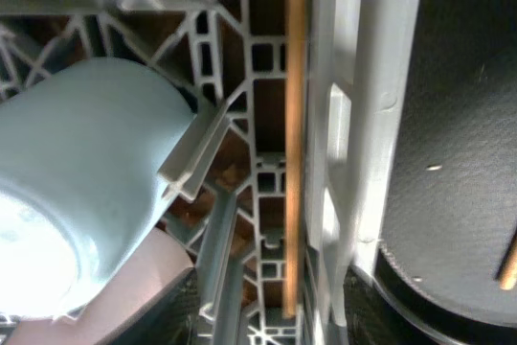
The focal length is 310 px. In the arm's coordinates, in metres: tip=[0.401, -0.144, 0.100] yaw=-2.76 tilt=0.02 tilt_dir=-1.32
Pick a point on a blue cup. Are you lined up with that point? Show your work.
Blue cup: at (64, 193)
Where the gripper would land: (273, 167)
Error right in the picture ≈ -0.055 m
Error up in the picture ≈ 0.031 m (measured parallel to the ground, though from here the point appears below the landing spot)
Picture right, in the arm's axes = (cos(yaw), sin(yaw)) = (cos(-2.76), sin(-2.76)) = (-0.928, -0.372)
Picture up, in the arm's axes = (-sin(yaw), cos(yaw)) = (0.372, -0.928)
Move = error right × picture right + error up × picture up = -0.055 × (-0.928, -0.372) + 0.031 × (0.372, -0.928) = (0.063, -0.008) m
Goal = tip + move = (0.401, -0.144) + (0.063, -0.008) = (0.464, -0.152) m
Distance to move = √(0.063² + (-0.008)²) = 0.064 m
Lined up (within 0.02 m)? 0.064 ≥ 0.02, so no
